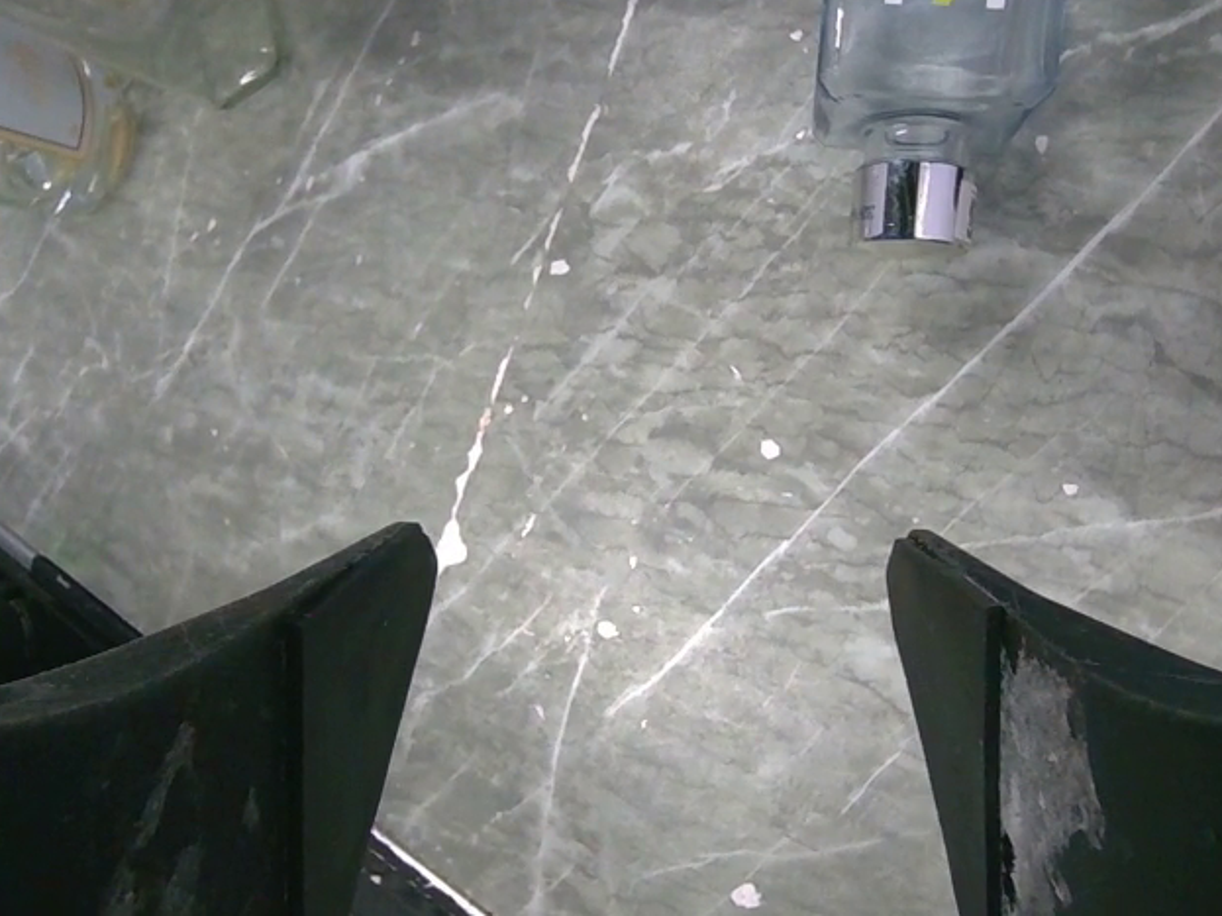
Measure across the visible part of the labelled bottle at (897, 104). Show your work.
Real size ≈ 5.5 cm
Edges: (817, 101), (1030, 110)
Size in pixels = sqrt((1030 - 817)^2 + (110 - 101)^2) = 213 px
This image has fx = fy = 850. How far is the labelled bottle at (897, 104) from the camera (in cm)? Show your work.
Distance = focal length * real size / size in pixels = 850 * 5.5 / 213 = 21.9 cm
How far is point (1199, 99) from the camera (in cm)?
24.7
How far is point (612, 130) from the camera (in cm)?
32.6
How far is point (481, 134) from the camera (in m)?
0.351
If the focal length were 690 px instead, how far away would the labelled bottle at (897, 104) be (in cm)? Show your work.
Distance = focal length * real size / size in pixels = 690 * 5.5 / 213 = 17.8 cm
